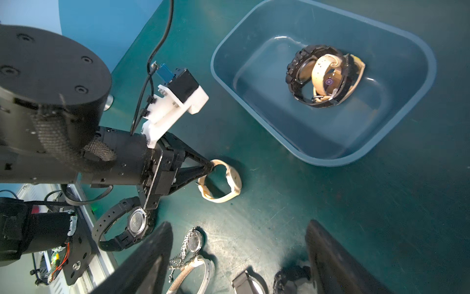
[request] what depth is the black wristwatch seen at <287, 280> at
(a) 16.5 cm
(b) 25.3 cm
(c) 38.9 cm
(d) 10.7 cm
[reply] a
